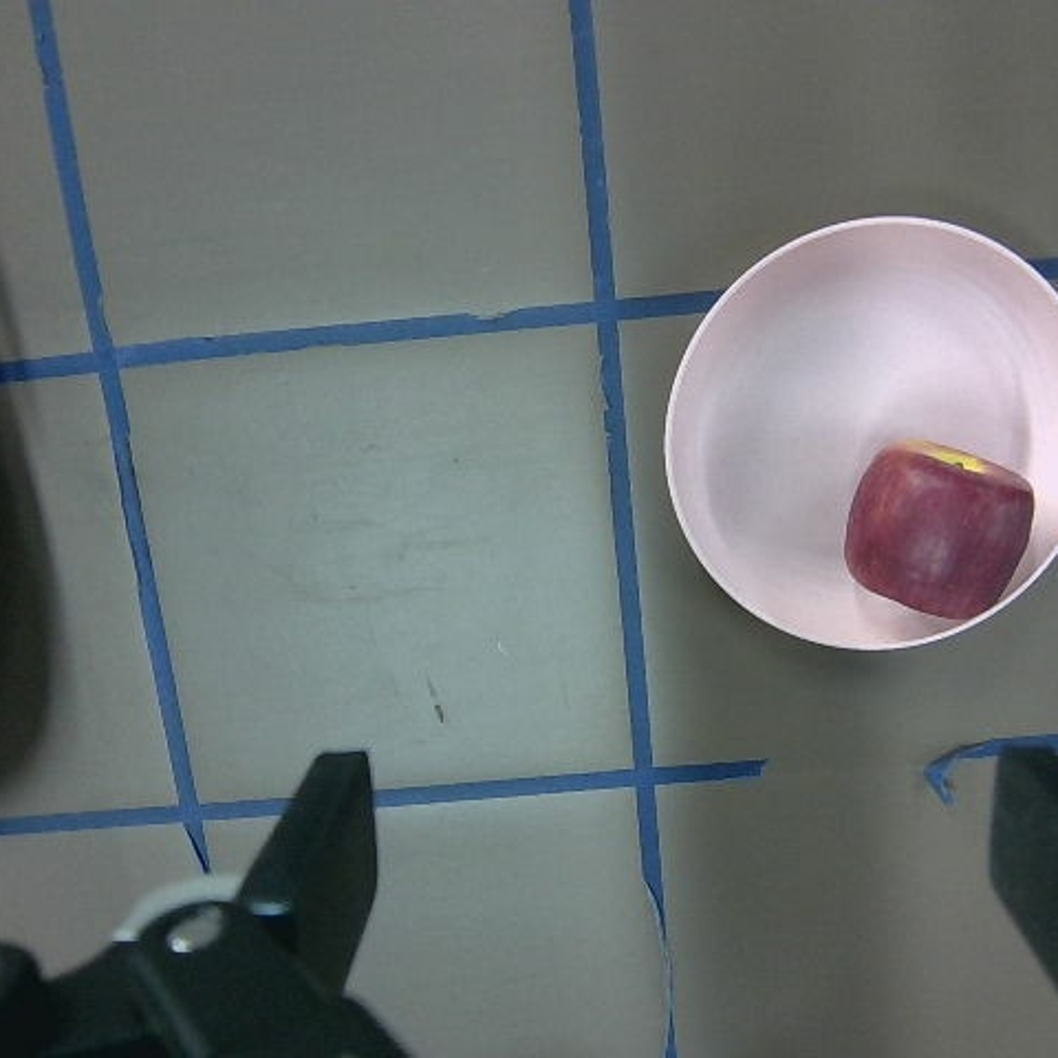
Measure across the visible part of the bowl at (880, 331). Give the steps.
True size ≈ 19.8 cm
Edge pixels: (882, 217), (882, 649)
Size in pixels = 649 − 217 = 432 px
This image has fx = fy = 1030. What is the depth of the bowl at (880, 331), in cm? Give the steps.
Distance from the camera = focal length × true size ÷ size in pixels = 1030 × 19.8 ÷ 432 = 47.2 cm
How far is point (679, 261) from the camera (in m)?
0.475
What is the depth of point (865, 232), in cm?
44.9
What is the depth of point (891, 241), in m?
0.453
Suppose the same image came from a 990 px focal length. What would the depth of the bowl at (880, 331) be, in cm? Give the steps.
Distance from the camera = focal length × true size ÷ size in pixels = 990 × 19.8 ÷ 432 = 45.4 cm
